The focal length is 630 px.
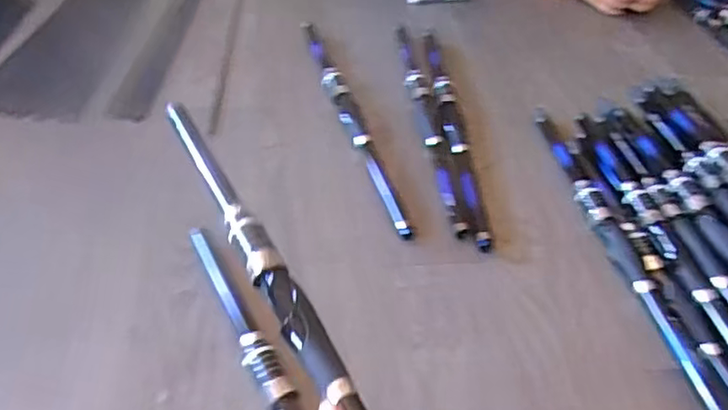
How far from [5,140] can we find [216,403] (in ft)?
1.540

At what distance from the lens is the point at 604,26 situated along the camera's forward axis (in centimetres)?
122.6

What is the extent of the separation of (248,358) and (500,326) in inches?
10.27

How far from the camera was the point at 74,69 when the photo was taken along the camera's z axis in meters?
0.920

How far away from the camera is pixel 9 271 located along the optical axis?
0.637m

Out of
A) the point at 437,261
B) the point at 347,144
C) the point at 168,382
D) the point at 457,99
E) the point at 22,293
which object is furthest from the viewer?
the point at 457,99

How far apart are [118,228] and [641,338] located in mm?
576

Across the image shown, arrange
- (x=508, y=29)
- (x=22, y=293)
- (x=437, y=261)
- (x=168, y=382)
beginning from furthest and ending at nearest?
(x=508, y=29)
(x=437, y=261)
(x=22, y=293)
(x=168, y=382)

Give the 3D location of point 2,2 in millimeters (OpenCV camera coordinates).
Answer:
(-600, -335, 1045)

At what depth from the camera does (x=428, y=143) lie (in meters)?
0.854

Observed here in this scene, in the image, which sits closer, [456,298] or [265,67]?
[456,298]

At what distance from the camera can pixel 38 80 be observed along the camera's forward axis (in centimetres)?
89.5

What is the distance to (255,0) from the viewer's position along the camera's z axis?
1146 millimetres

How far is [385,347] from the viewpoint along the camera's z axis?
0.616 m

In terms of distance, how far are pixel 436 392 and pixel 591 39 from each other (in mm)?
867

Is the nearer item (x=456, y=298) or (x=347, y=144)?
(x=456, y=298)

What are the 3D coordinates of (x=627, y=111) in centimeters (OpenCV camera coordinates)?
(38.2, -13.5, 91.1)

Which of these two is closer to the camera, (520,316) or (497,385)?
(497,385)

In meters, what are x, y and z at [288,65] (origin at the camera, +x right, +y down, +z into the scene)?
(-0.121, -0.224, 1.012)

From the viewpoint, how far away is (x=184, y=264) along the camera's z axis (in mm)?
674

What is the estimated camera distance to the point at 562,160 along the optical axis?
862 millimetres

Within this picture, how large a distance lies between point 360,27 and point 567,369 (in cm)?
69.8

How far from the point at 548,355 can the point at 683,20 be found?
91.4cm
